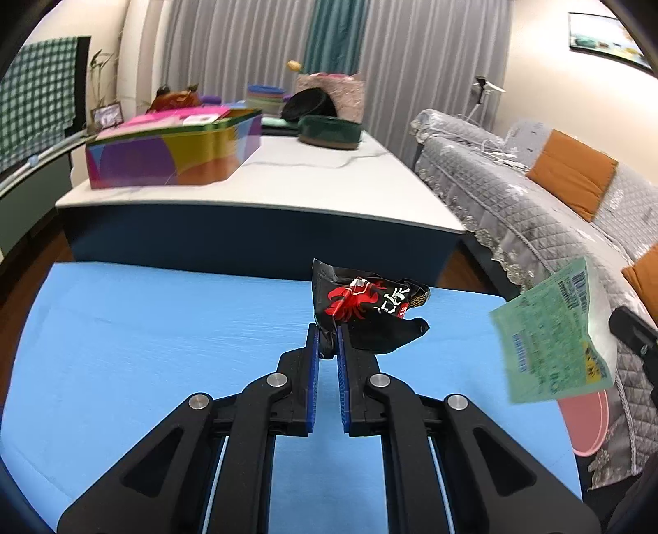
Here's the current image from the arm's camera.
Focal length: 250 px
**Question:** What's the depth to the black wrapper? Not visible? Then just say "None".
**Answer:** 0.114 m

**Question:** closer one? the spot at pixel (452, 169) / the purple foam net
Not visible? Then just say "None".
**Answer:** None

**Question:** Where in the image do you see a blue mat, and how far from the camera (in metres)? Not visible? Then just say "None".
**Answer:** (165, 329), 0.217 m

